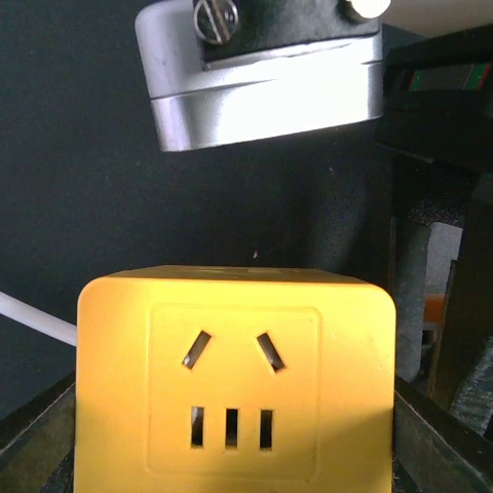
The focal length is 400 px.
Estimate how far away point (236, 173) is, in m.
0.17
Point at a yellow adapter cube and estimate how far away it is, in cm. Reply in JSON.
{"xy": [227, 380], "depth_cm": 7.2}
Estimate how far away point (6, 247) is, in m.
0.17
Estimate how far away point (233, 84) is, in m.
0.07
